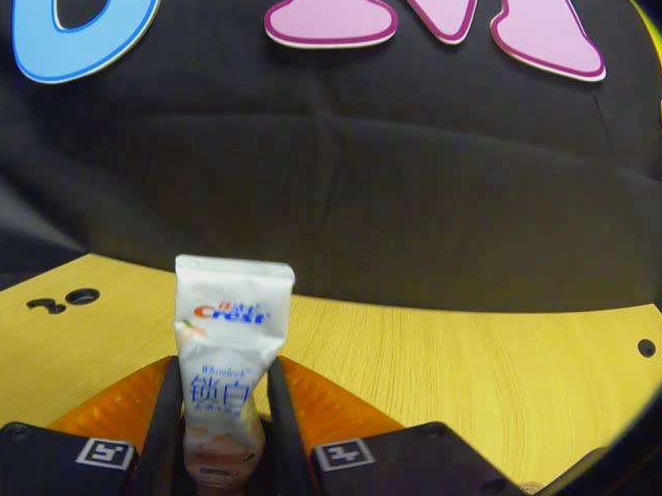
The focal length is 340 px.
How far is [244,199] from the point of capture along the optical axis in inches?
14.28

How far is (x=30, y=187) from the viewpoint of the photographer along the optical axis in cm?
39.2

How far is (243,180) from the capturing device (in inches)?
13.67

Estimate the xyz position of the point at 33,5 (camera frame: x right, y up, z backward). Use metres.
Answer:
(-0.362, 0.380, -0.180)

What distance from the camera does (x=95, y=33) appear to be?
23.0 centimetres

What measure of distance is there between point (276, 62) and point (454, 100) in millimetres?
174

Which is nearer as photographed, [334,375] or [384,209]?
[334,375]

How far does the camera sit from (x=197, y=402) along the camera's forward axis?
11.1 centimetres

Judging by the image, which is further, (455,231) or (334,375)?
(455,231)

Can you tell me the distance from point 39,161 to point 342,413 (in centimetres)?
57.4

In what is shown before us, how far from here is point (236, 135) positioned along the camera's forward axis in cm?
31.2

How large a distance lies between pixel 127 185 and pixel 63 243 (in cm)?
26.4

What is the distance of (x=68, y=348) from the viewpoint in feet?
0.873

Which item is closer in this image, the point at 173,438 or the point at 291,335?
the point at 173,438

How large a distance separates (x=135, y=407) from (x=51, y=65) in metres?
0.466

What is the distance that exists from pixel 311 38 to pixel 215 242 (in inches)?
12.07

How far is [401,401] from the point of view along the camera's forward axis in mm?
276

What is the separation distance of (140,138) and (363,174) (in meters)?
0.265

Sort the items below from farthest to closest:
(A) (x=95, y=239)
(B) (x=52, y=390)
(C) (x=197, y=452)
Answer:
(A) (x=95, y=239) > (B) (x=52, y=390) > (C) (x=197, y=452)

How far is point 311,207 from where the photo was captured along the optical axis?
358 mm

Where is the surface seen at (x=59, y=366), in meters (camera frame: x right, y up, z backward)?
(-0.262, -0.154, -0.235)

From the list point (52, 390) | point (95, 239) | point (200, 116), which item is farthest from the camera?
point (95, 239)

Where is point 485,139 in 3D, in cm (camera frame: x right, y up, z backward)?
(16.1, 11.1, -28.6)
